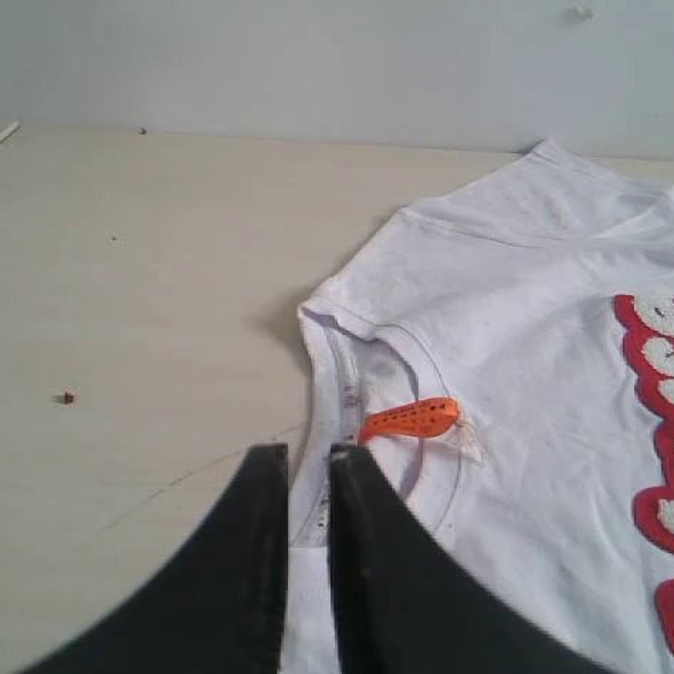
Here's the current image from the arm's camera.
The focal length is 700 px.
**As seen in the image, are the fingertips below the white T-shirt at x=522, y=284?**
yes

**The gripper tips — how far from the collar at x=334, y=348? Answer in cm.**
29.6

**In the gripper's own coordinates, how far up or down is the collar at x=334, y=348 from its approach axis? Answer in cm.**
down: 9.6

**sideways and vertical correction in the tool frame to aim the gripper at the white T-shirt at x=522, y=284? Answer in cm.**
right: 14.5, then down: 7.9

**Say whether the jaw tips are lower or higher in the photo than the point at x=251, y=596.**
higher

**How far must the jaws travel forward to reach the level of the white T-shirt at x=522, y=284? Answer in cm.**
34.9

